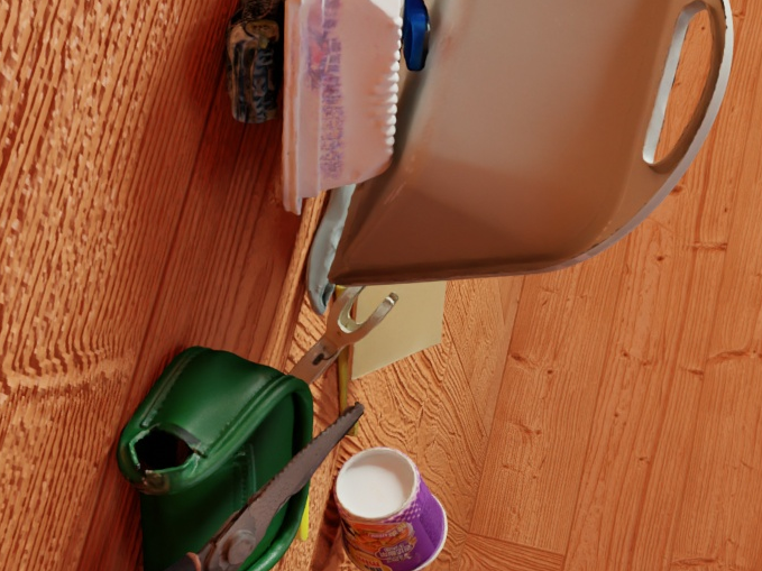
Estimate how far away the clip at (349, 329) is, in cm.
76.6
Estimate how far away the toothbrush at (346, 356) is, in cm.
91.5
